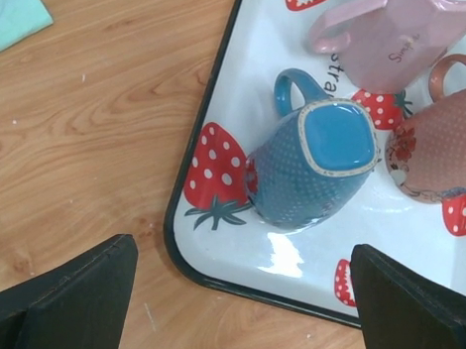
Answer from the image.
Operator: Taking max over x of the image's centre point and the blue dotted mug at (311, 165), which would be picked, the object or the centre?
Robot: the object
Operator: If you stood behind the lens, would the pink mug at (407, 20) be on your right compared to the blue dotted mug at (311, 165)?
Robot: yes
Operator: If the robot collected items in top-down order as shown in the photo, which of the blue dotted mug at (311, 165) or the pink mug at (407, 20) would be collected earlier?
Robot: the pink mug
